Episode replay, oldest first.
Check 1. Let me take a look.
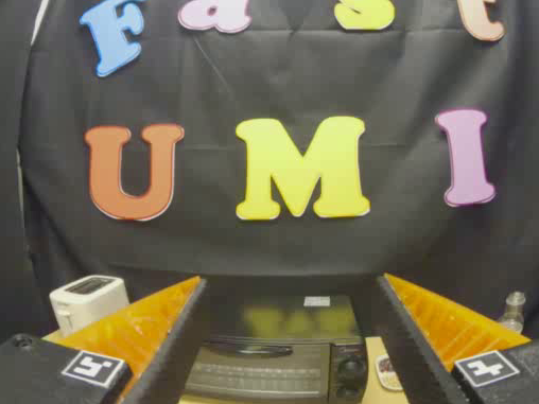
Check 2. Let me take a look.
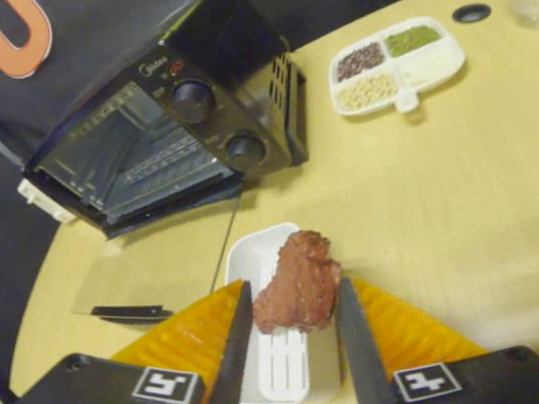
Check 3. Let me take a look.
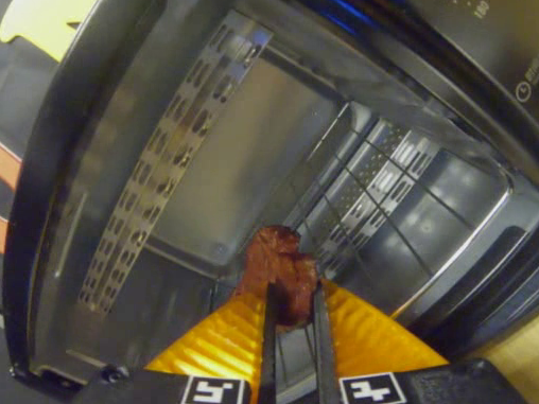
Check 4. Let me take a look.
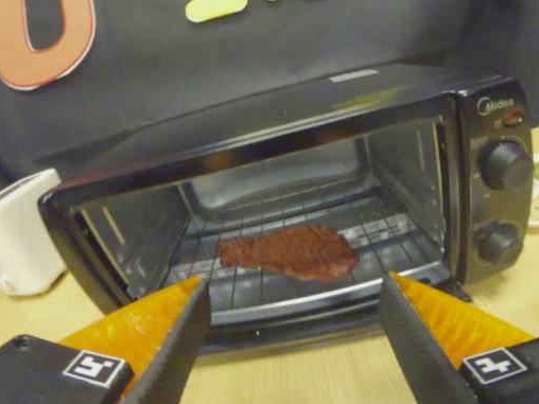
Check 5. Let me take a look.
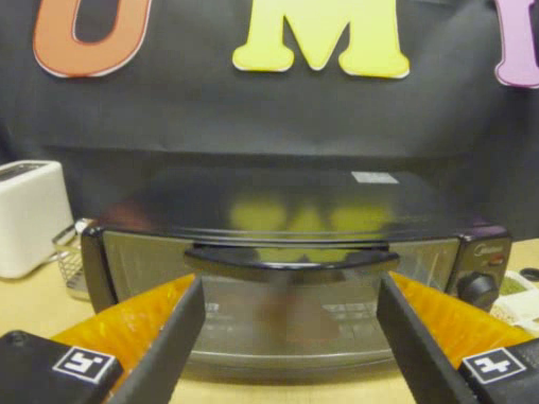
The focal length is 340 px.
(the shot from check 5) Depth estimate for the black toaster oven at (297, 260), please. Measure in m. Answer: The camera sees the black toaster oven at (297, 260) at a depth of 0.199 m.
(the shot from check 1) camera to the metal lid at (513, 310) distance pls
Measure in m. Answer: From the lens, the metal lid at (513, 310) is about 0.527 m away.
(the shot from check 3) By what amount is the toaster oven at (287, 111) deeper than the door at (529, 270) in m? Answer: Along the depth axis, the toaster oven at (287, 111) lies beyond the door at (529, 270) by 0.199 m.
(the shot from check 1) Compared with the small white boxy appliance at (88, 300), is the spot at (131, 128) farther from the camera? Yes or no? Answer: yes
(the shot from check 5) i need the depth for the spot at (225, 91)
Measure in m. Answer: The depth at the spot at (225, 91) is 0.577 m.
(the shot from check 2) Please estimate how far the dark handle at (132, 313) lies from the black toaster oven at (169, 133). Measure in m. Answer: Between the dark handle at (132, 313) and the black toaster oven at (169, 133), the distance is 0.322 m.
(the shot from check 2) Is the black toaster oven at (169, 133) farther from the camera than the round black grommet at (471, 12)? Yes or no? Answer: yes
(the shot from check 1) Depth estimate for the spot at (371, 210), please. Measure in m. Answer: In camera coordinates, the spot at (371, 210) has a depth of 0.848 m.
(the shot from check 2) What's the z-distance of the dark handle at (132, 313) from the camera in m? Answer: From where the picture was taken, the dark handle at (132, 313) is about 0.325 m away.
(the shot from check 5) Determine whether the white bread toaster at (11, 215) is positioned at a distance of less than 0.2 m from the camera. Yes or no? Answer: no
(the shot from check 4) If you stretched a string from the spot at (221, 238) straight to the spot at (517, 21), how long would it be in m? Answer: The real-world distance between the spot at (221, 238) and the spot at (517, 21) is approximately 0.746 m.
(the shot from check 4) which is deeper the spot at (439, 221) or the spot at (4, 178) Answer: Depth comparison of the spot at (439, 221) and the spot at (4, 178): the farther is the spot at (4, 178).
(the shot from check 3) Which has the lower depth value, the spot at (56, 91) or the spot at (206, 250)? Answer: Of the spot at (206, 250) and the spot at (56, 91), the one nearer the lens is the spot at (56, 91).
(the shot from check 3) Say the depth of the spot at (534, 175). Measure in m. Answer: Along the camera's viewing axis, the spot at (534, 175) is 0.089 m out.
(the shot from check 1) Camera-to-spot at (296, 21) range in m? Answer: The z-distance from the camera to the spot at (296, 21) is 0.863 m.
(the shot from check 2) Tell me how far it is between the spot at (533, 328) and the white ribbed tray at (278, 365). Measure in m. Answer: The 3D distance between the spot at (533, 328) and the white ribbed tray at (278, 365) comes to 0.160 m.
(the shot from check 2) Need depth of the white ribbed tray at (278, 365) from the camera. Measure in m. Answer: The depth at the white ribbed tray at (278, 365) is 0.202 m.
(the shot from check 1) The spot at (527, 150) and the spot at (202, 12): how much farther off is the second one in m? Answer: Seen from the camera, the spot at (202, 12) lies further off than the spot at (527, 150) by about 0.116 m.
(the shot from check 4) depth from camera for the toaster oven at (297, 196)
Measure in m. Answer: The distance from the camera to the toaster oven at (297, 196) is 0.428 m.
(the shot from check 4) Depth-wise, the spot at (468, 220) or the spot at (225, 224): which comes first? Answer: Weighing the spot at (468, 220) against the spot at (225, 224) for camera distance, the nearer is the spot at (468, 220).
